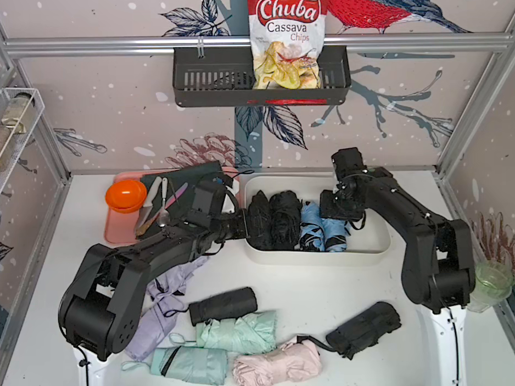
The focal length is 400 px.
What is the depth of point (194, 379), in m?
0.820
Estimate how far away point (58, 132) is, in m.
1.173
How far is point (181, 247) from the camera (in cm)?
68.3
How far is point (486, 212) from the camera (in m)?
1.079
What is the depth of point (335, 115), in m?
1.160
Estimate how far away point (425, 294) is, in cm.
61.3
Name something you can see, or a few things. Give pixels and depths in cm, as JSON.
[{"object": "black folded umbrella", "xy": [258, 218], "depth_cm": 87.5}, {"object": "black loose umbrella", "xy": [287, 219], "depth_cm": 100.1}, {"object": "iridescent ornate butter knife", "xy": [174, 199], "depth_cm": 115.1}, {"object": "mint green strapped umbrella", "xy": [193, 364], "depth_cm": 82.8}, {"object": "mint green folded umbrella", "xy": [256, 331], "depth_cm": 85.2}, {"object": "black sleeved umbrella", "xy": [362, 332], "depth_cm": 86.1}]
